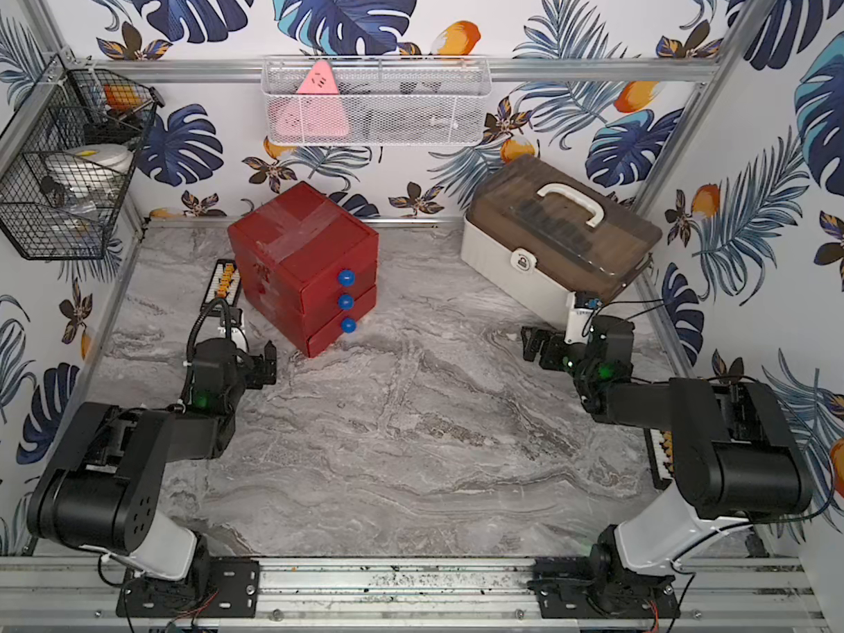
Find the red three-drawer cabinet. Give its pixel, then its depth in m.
(309, 268), 0.870 m
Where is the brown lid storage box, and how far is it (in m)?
(528, 225), 0.952 m
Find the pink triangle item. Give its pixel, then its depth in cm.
(310, 113), 89.5 cm
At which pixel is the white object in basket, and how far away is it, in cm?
(96, 170), 81.5 cm
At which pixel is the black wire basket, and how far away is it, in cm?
(57, 181), 83.5 cm
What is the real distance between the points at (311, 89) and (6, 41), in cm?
48.4
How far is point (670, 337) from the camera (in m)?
1.101
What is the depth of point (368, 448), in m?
0.895
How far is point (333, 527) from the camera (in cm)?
82.2
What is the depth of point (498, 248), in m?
1.018
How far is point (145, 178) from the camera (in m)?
1.176
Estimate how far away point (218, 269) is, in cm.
113.0
